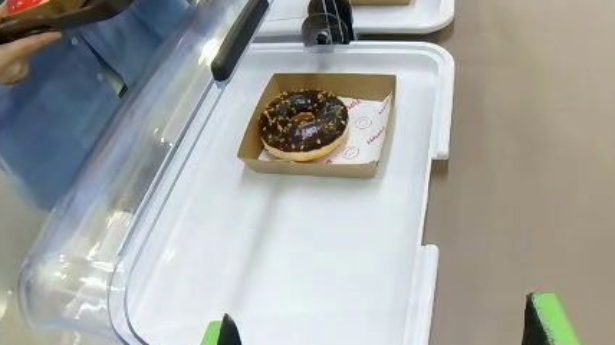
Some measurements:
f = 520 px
Operator: How about the chocolate donut at (305,122), does it exceed 15 cm across?
Robot: no
Operator: From where this photo was taken, how far away is the chocolate donut at (305,122)? Measure in cm. Use a full sentence.
Robot: The chocolate donut at (305,122) has a depth from the camera of 52.5 cm.
